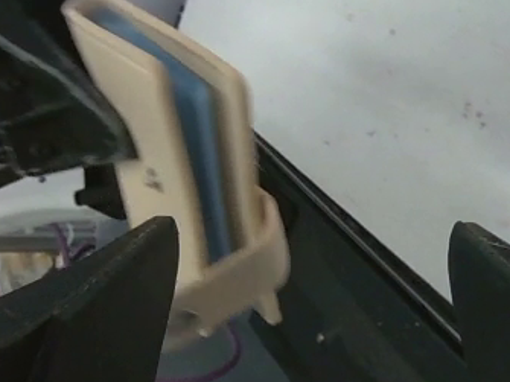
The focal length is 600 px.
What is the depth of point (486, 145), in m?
0.39
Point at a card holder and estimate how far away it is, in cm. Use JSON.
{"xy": [213, 291], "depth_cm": 19.1}
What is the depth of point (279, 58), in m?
0.57
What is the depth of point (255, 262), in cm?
18.7
